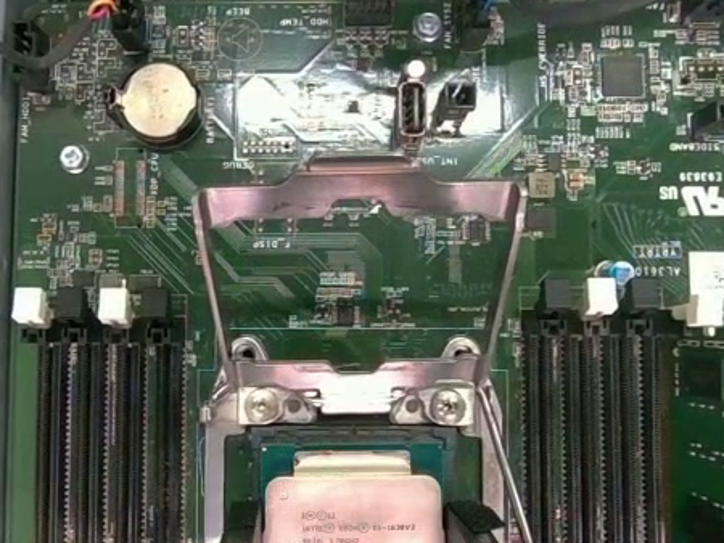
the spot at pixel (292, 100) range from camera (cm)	17.0
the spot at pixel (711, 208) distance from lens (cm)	17.4
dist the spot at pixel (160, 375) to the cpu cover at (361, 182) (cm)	7.2
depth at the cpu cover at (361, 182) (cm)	16.8
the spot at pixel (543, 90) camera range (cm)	17.4
